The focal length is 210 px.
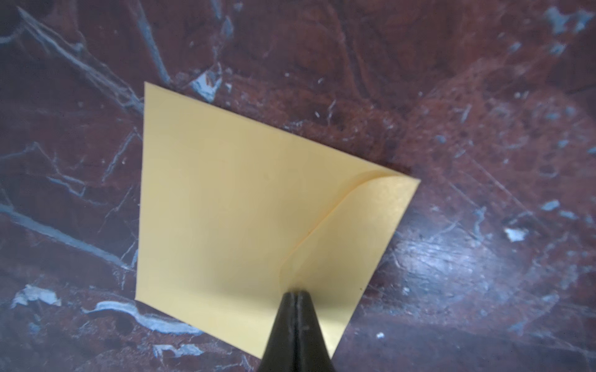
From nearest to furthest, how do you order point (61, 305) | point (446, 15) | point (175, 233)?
point (446, 15) < point (175, 233) < point (61, 305)

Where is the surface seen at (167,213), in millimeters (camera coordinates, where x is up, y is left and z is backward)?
(-13, 62, -101)

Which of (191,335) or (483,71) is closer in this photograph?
(483,71)

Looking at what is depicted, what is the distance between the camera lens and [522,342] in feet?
0.269

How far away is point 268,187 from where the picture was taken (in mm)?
85

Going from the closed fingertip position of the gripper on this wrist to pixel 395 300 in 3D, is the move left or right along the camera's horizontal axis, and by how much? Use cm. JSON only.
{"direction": "right", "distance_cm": 4.2}

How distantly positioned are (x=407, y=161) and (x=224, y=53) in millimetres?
76

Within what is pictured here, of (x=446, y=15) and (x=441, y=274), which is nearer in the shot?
(x=446, y=15)

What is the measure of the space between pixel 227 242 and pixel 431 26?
10.6 cm

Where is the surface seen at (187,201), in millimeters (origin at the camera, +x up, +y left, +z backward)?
(-7, 51, -96)

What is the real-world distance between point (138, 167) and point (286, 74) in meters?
0.081

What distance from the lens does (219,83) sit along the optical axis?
0.265 feet

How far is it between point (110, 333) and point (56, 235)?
0.068 metres

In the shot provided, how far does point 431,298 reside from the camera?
8.5 cm

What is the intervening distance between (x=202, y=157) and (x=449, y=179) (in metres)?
0.095

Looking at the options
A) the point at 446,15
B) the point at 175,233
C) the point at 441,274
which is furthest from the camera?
the point at 175,233

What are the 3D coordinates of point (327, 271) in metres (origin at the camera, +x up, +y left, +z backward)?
(-0.035, -0.013, -0.090)

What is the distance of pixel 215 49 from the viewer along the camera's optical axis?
0.078 metres

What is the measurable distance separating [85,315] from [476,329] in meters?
0.222

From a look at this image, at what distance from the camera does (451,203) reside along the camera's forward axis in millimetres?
75

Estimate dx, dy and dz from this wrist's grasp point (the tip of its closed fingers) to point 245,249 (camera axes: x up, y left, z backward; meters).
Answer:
(0.023, 0.024, 0.000)

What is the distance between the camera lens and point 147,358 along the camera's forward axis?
13.6 centimetres

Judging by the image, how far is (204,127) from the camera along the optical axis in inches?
3.38

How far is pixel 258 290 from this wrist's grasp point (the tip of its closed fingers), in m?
0.019

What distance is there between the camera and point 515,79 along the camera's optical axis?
62mm

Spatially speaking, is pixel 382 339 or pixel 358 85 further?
pixel 382 339

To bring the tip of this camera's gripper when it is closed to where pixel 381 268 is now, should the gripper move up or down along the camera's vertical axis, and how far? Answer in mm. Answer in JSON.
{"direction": "up", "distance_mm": 18}
